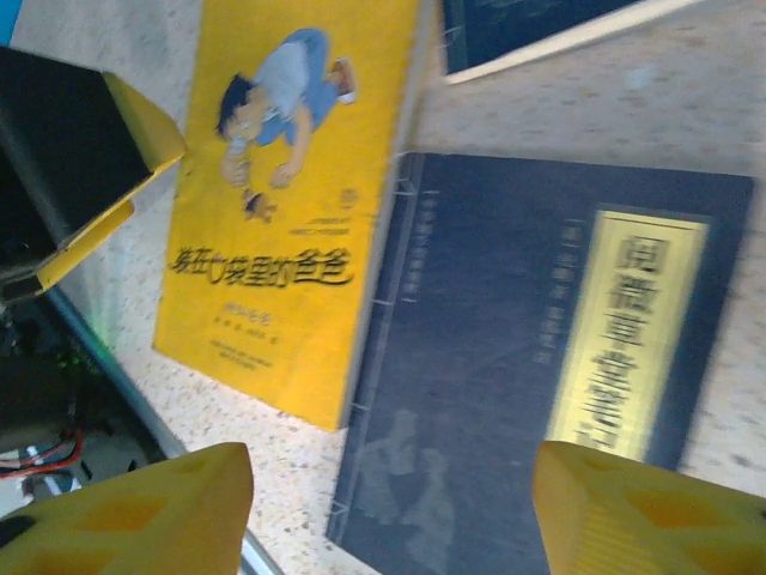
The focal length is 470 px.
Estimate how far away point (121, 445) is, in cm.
30.1
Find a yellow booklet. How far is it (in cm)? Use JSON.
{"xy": [304, 90], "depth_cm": 22.3}
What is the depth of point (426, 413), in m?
0.199
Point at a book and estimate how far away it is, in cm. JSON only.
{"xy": [552, 294], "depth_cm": 17.1}
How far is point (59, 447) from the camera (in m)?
0.312
